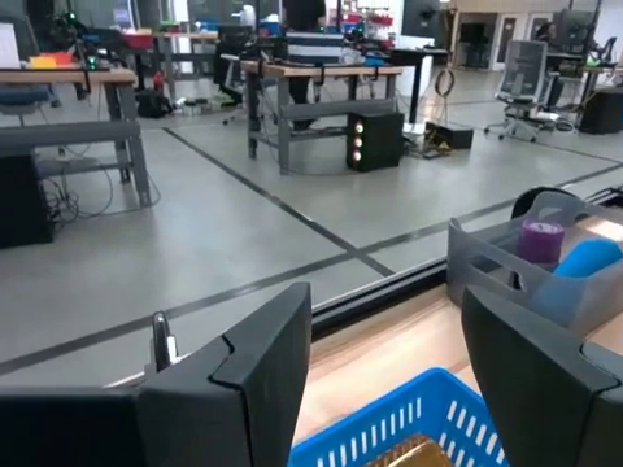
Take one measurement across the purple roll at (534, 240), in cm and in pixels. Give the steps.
Real span ≈ 4.3 cm
Opposite edges: (520, 237), (560, 246)
Span in pixels = √((560 - 520)² + (246 - 237)²) = 41 px
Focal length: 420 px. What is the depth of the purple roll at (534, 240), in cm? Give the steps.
Depth = focal length · real span / span in pixels = 420 · 4.3 / 41 = 44.0 cm
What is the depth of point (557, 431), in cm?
6.8
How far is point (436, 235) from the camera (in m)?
2.636
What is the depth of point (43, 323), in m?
1.685
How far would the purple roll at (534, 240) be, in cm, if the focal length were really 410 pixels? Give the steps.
Depth = focal length · real span / span in pixels = 410 · 4.3 / 41 = 43.0 cm
